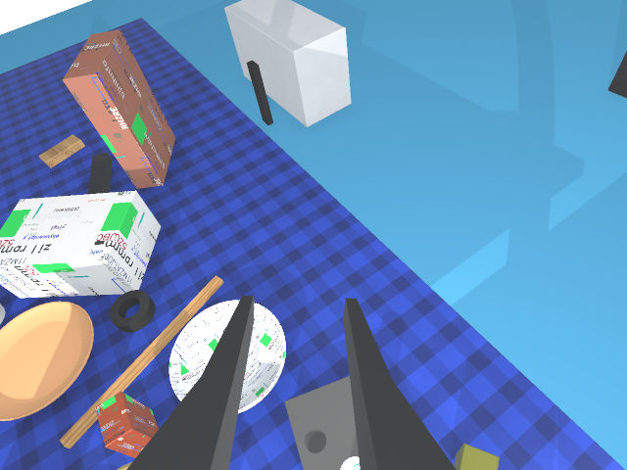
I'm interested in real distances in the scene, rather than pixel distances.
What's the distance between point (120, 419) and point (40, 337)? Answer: About 26.3 centimeters.
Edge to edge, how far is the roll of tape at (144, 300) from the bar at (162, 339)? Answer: About 3.7 centimeters.
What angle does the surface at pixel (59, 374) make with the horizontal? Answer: About 0 degrees.
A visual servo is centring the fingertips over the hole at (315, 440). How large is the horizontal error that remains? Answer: About 4.0 centimeters.
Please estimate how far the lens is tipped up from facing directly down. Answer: About 39 degrees.
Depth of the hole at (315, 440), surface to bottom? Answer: About 2.5 centimeters.
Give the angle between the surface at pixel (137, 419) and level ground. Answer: About 90 degrees.
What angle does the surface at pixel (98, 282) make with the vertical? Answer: About 0 degrees.
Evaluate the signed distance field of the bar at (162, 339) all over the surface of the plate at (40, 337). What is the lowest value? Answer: About 4.5 centimeters.
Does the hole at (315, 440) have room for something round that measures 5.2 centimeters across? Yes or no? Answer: No.
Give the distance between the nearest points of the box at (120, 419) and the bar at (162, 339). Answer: About 4.2 centimeters.
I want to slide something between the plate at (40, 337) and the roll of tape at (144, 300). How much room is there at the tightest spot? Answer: About 2.5 centimeters.
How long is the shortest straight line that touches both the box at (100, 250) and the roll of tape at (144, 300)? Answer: About 0.6 centimeters.
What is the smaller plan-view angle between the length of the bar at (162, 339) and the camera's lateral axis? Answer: About 54 degrees.
